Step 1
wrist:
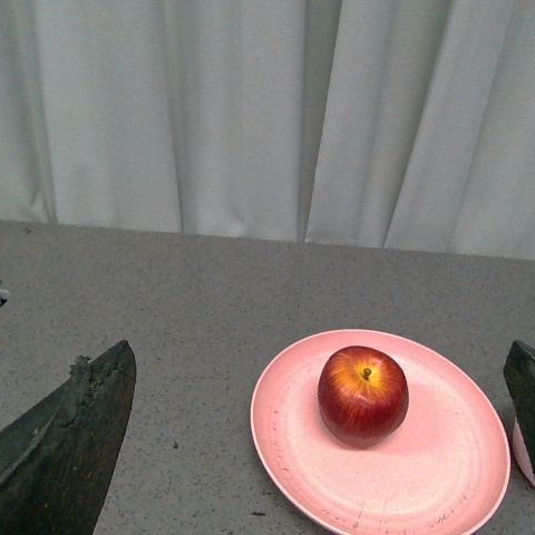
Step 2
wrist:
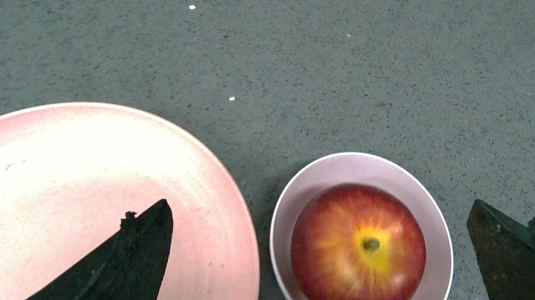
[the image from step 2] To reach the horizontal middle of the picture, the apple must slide left.
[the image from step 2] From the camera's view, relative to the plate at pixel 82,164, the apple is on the right.
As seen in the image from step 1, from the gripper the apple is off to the right.
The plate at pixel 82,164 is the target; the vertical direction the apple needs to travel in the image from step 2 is up.
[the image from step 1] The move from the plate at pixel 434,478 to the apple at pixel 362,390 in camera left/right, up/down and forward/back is 2.5 inches to the left, 3.1 inches up and 0.4 inches back.
